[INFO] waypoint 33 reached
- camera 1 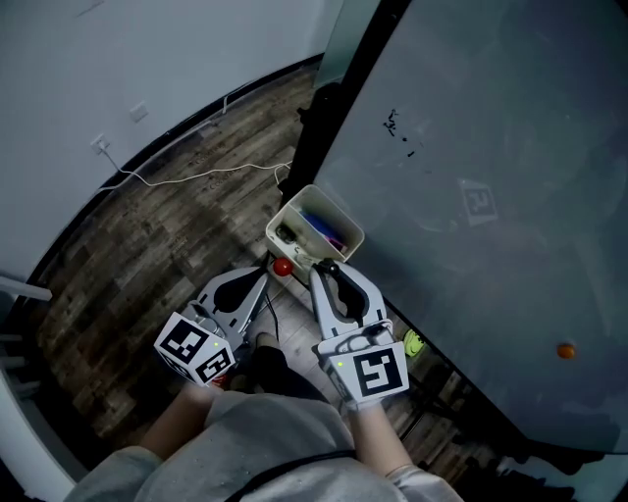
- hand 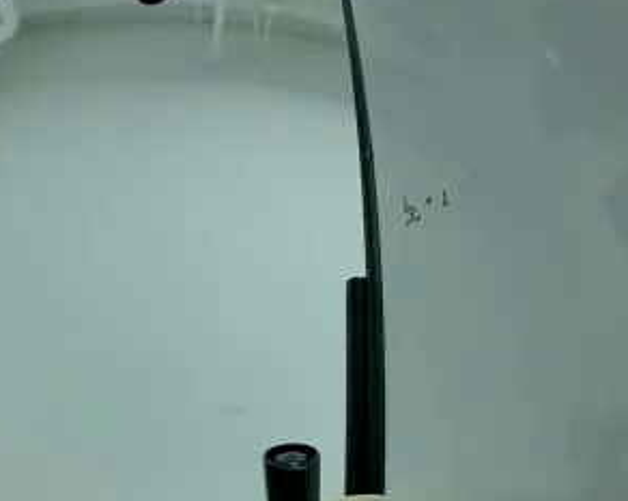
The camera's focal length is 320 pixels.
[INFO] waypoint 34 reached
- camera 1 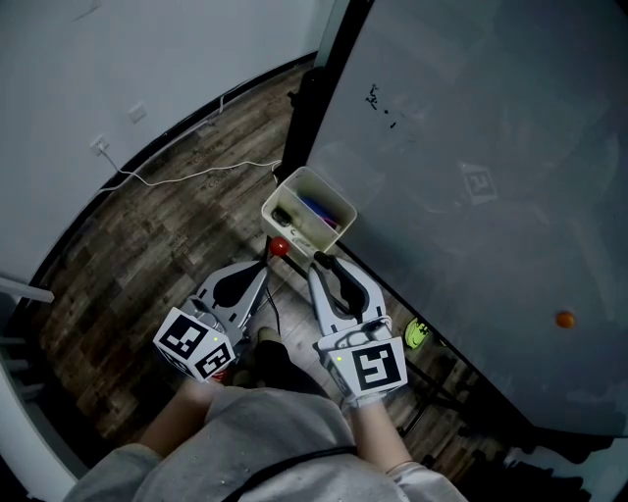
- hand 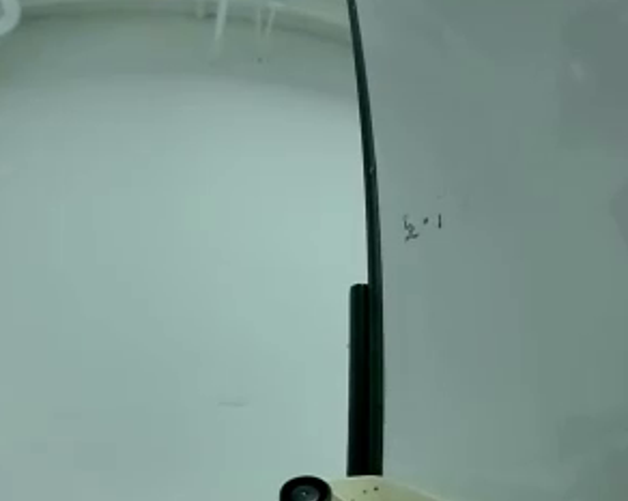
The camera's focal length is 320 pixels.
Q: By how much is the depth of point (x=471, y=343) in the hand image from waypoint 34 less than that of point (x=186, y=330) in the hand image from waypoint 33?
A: 1039 millimeters
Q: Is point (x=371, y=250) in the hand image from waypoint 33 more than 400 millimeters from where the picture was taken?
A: nope
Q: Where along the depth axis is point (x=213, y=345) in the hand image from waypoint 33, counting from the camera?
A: about 1220 millimeters
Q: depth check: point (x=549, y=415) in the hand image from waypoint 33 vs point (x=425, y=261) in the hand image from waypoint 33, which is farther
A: point (x=425, y=261) in the hand image from waypoint 33
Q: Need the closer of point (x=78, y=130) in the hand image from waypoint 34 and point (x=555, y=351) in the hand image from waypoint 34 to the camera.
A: point (x=555, y=351) in the hand image from waypoint 34
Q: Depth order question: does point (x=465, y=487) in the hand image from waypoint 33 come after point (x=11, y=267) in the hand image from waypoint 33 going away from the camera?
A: nope
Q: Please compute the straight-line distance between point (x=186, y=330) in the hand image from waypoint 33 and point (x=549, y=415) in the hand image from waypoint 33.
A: about 1291 millimeters
